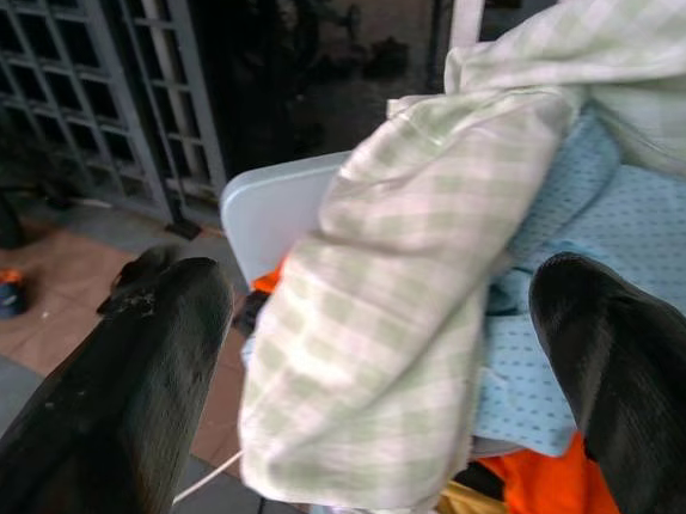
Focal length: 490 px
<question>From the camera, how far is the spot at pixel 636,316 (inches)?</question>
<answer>2.8</answer>
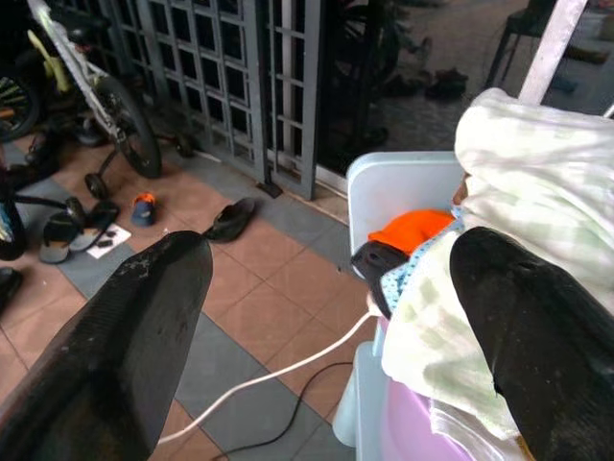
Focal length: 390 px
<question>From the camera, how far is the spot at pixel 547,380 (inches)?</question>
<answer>2.6</answer>
